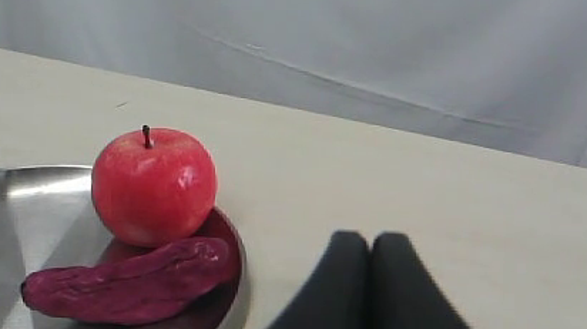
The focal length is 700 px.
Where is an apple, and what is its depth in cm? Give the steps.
Location: (153, 174)
Edge pixels: (94, 205), (214, 165)
Size in the image = √((214 - 94)² + (205 - 165)²) = 126 px
Real size ≈ 8.3 cm
Depth = focal length × real size / size in the image = 700 × 8.3 / 126 = 46.1 cm
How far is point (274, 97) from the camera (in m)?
1.11
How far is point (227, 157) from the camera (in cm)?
63.2
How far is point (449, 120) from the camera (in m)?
1.07
